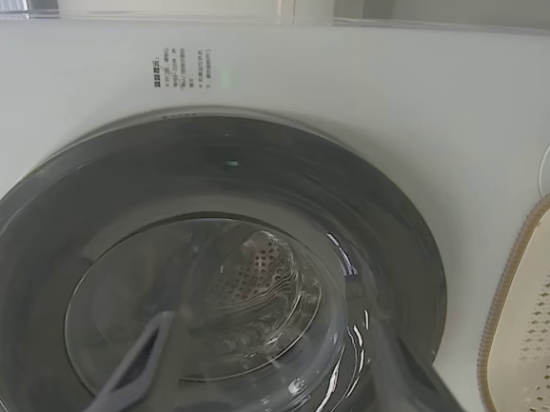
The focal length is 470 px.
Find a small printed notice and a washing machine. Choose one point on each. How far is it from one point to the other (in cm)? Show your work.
Small printed notice: pixel (181, 64), depth ≈ 35.5 cm
Washing machine: pixel (252, 164), depth ≈ 35.7 cm
Offset across the image ≈ 9.4 cm
Depth offset = 35.7 − 35.5 = 0.2 cm
Total distance = √(offset across the image² + depth offset²) = √(9.4² + 0.2²) = 9.4 cm
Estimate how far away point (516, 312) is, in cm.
49.2
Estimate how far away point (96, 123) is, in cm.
37.0
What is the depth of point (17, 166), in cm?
37.8
